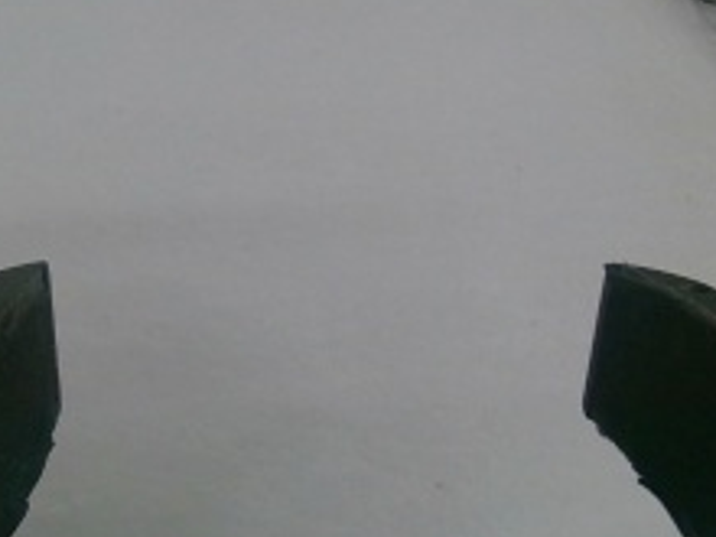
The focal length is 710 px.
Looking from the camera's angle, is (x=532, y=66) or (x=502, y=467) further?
(x=532, y=66)

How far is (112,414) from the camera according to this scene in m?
0.14

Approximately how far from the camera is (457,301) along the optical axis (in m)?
0.18

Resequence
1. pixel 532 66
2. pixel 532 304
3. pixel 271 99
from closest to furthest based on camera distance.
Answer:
pixel 532 304 < pixel 271 99 < pixel 532 66

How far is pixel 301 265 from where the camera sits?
17.5 cm

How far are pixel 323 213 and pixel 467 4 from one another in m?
0.12

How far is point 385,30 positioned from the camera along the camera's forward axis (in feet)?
0.80

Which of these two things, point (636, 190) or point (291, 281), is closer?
point (291, 281)

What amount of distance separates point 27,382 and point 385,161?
0.14m

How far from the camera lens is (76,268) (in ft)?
0.51

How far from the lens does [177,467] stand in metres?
0.14

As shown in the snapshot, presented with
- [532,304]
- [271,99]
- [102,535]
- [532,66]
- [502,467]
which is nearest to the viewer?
[102,535]

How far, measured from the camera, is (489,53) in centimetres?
25.0

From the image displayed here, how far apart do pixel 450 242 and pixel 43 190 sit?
10.5 centimetres

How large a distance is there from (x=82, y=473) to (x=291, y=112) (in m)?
0.12

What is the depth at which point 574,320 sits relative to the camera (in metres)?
0.19

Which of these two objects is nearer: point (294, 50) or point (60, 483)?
point (60, 483)

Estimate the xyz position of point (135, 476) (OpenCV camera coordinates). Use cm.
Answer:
(-4.4, 4.1, 13.2)

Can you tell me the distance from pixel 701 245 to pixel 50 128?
185 millimetres

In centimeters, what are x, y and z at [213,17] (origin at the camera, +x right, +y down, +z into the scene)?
(-4.6, -8.0, 22.3)

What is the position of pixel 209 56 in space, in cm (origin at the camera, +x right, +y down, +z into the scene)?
(-4.5, -6.4, 21.2)

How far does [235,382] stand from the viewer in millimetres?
151

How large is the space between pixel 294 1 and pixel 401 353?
0.442ft
